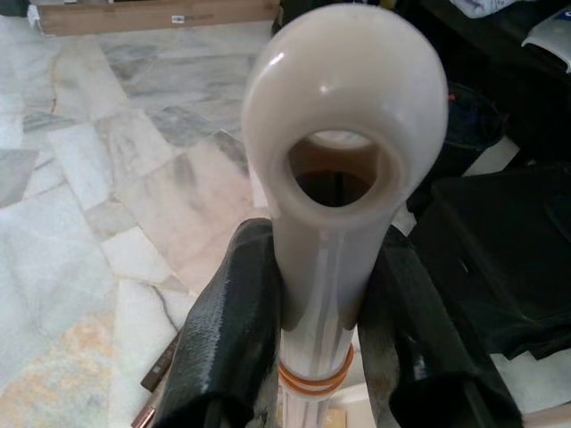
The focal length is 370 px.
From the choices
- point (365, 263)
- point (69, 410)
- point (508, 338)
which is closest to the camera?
point (365, 263)

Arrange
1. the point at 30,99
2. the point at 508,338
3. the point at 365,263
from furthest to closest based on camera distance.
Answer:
the point at 30,99 > the point at 508,338 > the point at 365,263

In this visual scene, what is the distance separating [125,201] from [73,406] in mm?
480

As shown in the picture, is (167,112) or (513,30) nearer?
(513,30)

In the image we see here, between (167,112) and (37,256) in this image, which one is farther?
(167,112)

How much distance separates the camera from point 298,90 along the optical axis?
70mm

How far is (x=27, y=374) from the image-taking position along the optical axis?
2.383 feet

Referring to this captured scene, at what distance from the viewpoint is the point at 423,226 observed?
903 mm

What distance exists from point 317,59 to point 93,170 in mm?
1088

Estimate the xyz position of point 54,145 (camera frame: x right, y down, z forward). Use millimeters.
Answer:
(-677, -203, 1040)

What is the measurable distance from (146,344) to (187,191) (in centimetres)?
41.5

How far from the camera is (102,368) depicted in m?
0.743

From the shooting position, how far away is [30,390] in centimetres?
71.2

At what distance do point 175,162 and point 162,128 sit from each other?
0.493ft

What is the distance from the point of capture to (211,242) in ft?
3.044

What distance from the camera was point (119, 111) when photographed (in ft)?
3.773

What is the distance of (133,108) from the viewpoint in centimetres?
116.4

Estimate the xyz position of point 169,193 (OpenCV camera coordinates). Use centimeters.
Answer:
(-33.0, -6.0, 99.3)

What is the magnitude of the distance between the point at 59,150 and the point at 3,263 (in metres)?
0.353

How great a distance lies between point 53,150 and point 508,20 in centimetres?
125.8

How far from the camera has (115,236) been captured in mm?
900

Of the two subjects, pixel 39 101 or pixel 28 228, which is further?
pixel 39 101

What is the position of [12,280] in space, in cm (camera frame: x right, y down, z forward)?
(-63.5, 14.7, 82.7)
